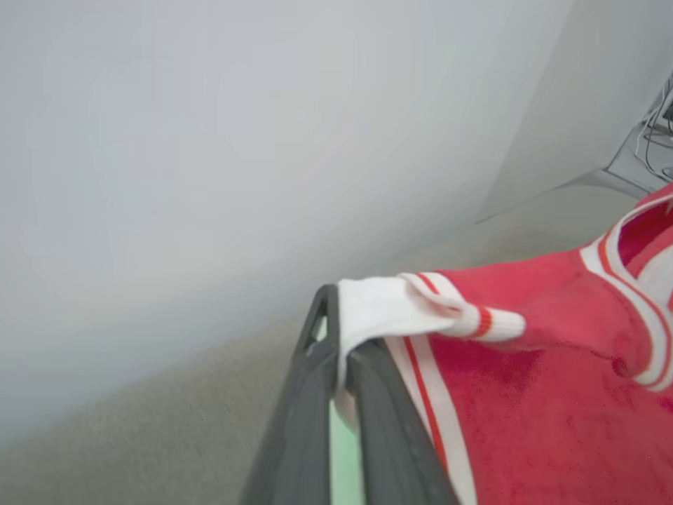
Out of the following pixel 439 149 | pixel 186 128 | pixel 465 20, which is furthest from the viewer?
pixel 439 149

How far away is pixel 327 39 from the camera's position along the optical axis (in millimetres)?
266

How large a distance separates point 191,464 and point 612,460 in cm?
26.4

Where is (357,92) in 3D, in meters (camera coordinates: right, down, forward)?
(0.019, -0.146, 0.310)

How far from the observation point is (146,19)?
0.199 meters

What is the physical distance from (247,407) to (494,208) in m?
0.510

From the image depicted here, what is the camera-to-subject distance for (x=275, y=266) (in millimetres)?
382

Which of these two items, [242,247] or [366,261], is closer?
[242,247]

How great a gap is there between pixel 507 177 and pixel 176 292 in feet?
1.657

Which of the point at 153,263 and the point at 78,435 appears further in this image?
the point at 153,263

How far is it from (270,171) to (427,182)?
0.223 metres

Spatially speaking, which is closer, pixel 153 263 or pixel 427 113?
pixel 153 263

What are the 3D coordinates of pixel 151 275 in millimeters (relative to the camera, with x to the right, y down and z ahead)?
(-163, 21, 306)

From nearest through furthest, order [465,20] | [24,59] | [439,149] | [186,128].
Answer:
[24,59] < [186,128] < [465,20] < [439,149]

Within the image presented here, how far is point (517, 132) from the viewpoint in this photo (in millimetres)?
492

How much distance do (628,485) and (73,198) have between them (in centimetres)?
41.1

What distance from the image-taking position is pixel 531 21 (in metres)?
0.379

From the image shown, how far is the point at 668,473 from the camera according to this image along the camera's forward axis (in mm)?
213

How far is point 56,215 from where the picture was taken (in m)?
0.239

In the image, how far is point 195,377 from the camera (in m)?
0.250

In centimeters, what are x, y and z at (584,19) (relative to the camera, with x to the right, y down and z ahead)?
(33.5, -31.5, 44.0)

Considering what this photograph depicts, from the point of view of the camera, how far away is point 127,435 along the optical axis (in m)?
0.220

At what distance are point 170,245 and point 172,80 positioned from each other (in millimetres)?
136
